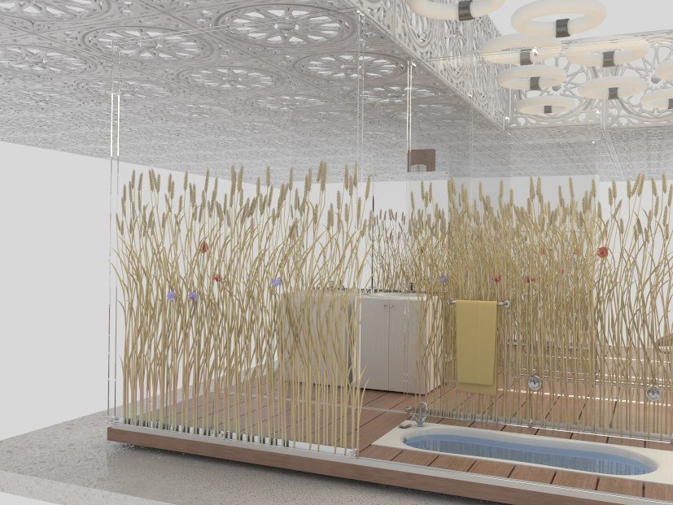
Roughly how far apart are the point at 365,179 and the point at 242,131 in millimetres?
2485

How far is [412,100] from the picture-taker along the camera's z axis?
17.5 feet

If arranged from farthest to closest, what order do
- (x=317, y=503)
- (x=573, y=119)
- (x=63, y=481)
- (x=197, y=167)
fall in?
(x=573, y=119) → (x=197, y=167) → (x=63, y=481) → (x=317, y=503)

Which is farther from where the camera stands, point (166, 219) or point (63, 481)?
point (166, 219)

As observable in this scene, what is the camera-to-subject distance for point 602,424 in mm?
4814

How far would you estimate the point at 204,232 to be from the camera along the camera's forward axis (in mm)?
4563

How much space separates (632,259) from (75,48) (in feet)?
14.6

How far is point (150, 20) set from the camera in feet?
16.4

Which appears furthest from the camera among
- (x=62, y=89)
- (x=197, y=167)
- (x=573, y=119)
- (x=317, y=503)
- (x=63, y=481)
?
(x=62, y=89)

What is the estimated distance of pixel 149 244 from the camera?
15.5 ft

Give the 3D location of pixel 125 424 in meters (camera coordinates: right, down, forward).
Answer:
(-1.42, 1.16, 4.81)

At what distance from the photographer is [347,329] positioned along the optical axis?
4175 millimetres

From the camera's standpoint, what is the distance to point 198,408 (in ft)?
15.0

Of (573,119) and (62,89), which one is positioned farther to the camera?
(62,89)

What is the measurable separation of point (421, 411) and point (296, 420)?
3.46 ft

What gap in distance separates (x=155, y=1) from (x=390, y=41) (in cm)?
181

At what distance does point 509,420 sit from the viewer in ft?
16.6

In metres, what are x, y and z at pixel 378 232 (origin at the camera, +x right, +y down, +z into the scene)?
(0.39, -0.18, 6.74)

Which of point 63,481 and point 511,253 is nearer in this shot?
point 63,481

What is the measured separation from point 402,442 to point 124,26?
3472 mm

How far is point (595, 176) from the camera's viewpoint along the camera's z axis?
4.83 meters

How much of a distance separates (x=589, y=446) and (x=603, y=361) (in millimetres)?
568

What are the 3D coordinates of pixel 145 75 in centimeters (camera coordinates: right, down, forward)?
(-127, -118, 475)
